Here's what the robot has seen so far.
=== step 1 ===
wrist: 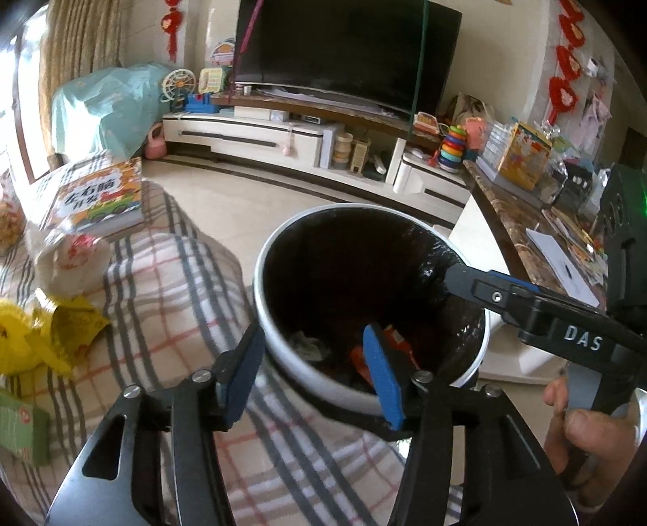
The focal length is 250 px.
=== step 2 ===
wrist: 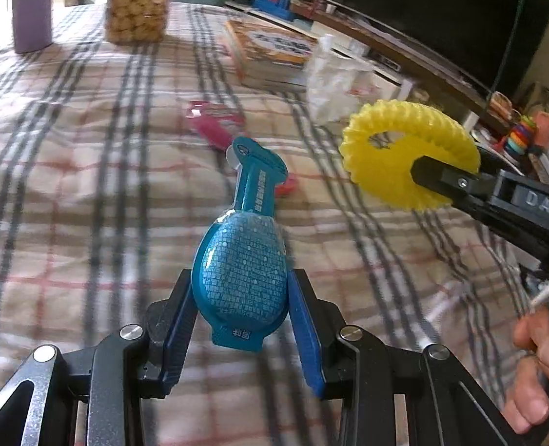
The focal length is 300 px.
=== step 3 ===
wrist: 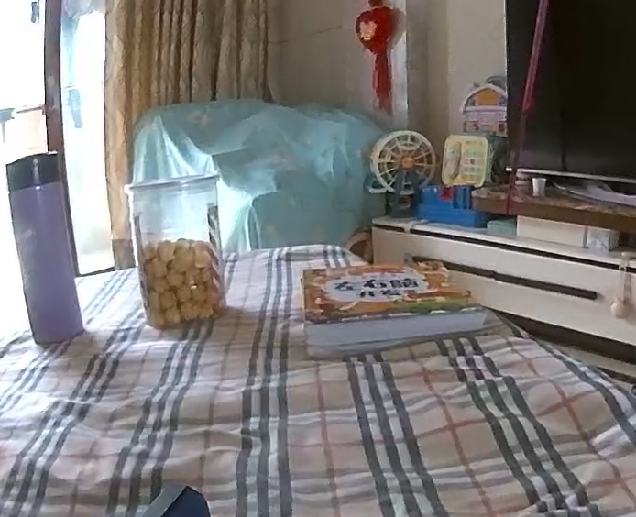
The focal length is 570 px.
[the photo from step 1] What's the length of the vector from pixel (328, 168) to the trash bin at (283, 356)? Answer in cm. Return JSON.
{"value_cm": 125.3}
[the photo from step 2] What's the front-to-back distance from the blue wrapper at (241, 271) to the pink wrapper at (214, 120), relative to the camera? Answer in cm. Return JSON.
{"value_cm": 8.9}
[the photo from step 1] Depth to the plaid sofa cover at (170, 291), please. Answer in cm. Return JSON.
{"value_cm": 16.8}
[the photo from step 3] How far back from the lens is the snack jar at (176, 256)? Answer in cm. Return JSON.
{"value_cm": 57.1}
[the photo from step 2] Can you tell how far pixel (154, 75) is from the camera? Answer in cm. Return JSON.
{"value_cm": 26.4}
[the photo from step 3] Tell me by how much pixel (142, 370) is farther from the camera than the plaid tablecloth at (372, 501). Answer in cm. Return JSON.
{"value_cm": 20.1}
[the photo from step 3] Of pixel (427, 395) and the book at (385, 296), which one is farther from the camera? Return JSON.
{"value": "book at (385, 296)"}
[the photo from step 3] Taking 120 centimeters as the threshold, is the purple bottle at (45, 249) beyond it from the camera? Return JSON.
{"value": false}
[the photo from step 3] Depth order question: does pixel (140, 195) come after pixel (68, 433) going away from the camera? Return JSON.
{"value": true}
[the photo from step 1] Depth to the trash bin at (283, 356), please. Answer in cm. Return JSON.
{"value_cm": 14.0}
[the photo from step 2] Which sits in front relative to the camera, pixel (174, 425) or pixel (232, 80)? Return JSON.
{"value": "pixel (174, 425)"}
